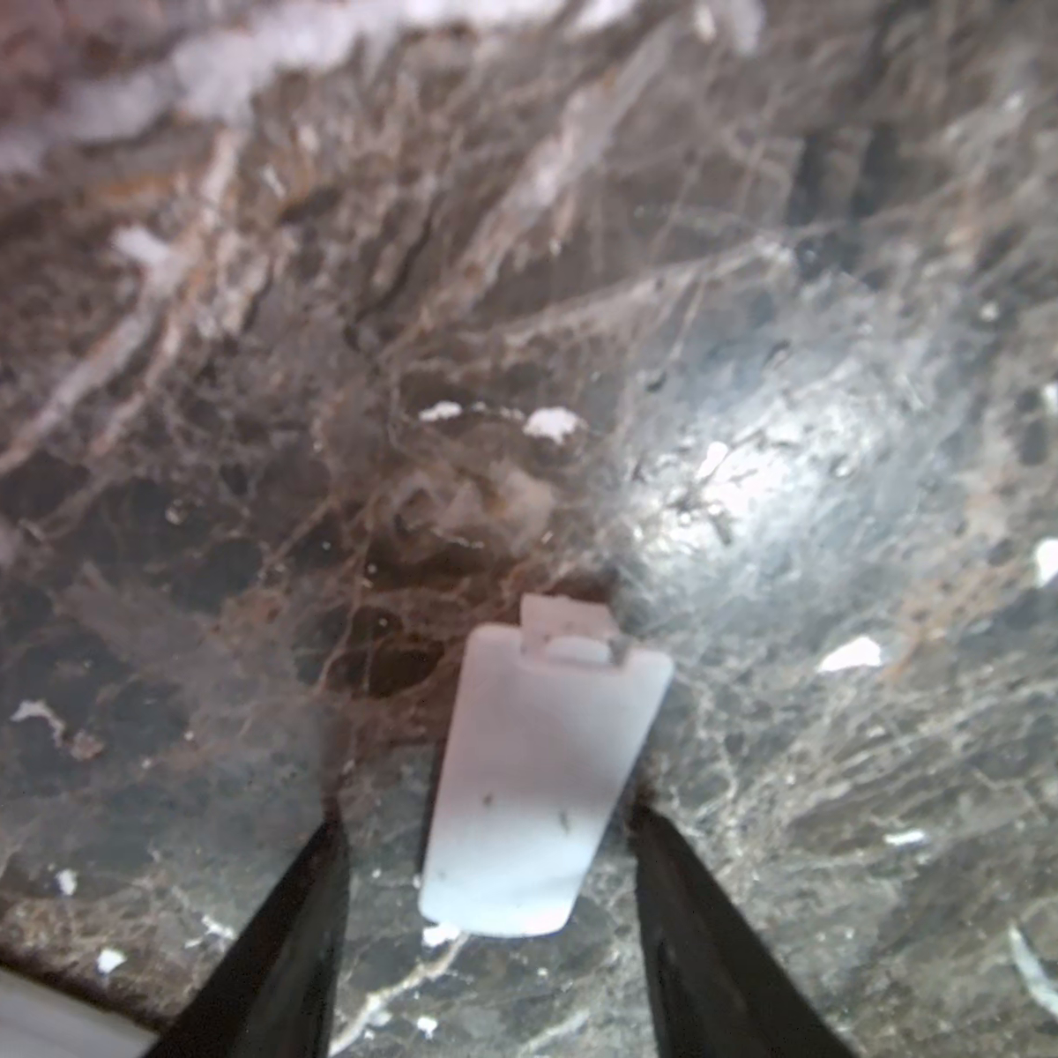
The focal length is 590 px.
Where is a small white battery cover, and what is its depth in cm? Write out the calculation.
Pixel: (555, 707)
Edges: (445, 751), (623, 786)
Apparent size = √((623 - 445)² + (786 - 751)²) = 181 px
Actual size ≈ 2.8 cm
Distance from the camera = focal length · actual size / apparent size = 590 · 2.8 / 181 = 9.1 cm
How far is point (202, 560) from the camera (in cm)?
7.5
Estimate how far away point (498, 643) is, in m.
0.081
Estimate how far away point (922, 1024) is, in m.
0.123
